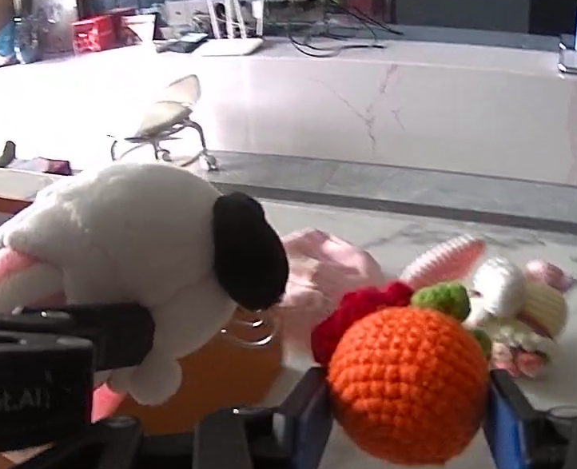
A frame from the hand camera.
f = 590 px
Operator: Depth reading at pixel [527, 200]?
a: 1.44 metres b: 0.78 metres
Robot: a
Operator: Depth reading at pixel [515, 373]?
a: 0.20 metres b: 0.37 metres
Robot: b
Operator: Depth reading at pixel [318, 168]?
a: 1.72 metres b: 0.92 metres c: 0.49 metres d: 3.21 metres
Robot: a
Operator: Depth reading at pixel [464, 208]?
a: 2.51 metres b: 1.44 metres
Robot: b
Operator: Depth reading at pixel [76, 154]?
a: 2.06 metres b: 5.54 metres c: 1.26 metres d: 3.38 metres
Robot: a
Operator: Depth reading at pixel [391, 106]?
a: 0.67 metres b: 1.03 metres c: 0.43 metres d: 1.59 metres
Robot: d
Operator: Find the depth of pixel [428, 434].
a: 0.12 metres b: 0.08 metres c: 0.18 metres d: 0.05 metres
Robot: a
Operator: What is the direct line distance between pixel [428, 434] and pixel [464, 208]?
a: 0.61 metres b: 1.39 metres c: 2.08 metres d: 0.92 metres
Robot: b
